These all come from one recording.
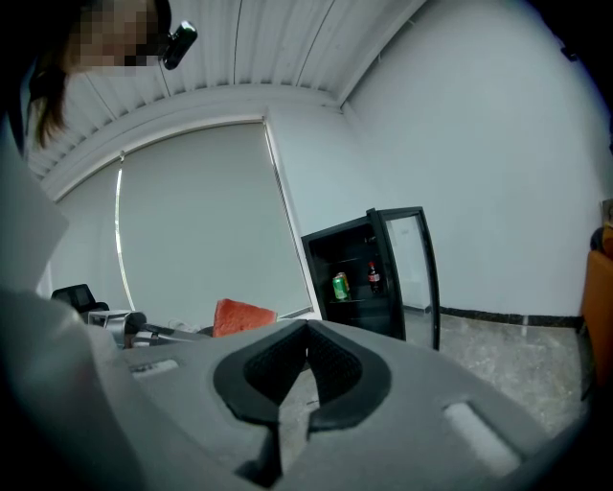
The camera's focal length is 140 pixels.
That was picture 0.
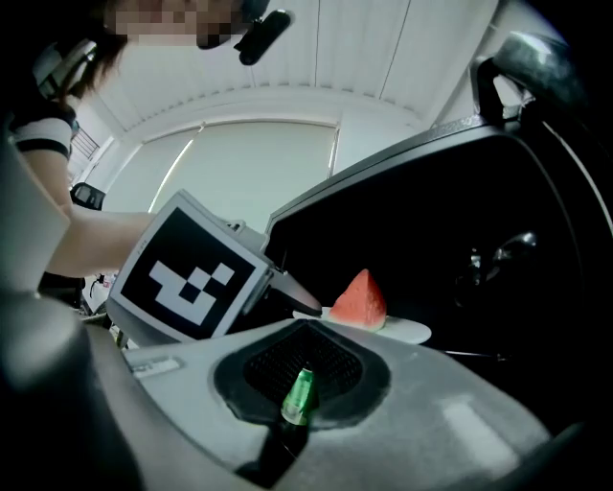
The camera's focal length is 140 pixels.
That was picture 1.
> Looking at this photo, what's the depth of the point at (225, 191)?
~99.8 centimeters
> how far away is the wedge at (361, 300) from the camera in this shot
~14.0 centimeters
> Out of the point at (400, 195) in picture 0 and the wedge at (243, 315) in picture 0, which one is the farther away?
the point at (400, 195) in picture 0
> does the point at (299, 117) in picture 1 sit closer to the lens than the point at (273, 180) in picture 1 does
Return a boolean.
false
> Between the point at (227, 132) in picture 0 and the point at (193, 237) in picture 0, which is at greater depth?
the point at (227, 132) in picture 0
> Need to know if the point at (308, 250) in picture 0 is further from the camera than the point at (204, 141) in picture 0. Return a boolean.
false
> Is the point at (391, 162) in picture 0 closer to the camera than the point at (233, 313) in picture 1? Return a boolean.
false
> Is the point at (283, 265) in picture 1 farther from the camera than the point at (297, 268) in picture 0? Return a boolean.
false
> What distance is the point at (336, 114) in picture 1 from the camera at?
~121.6 centimeters
